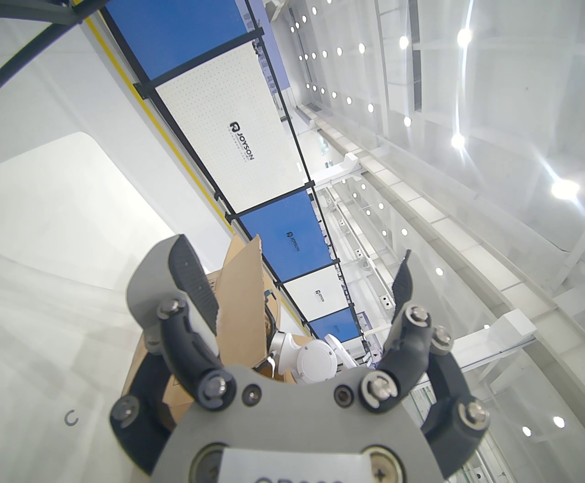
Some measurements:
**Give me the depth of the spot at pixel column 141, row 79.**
I'd say 1.83 metres.

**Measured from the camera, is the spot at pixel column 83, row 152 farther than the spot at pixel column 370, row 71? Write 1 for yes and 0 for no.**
0

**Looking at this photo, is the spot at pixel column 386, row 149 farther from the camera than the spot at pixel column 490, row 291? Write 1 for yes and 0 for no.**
1

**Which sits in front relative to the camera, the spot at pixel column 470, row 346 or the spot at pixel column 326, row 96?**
The spot at pixel column 470, row 346 is the nearer one.

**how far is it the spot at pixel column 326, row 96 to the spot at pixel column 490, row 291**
Straight line: 8.01 metres.

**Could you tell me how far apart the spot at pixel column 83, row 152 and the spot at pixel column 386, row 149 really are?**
Around 7.06 metres, point to point.

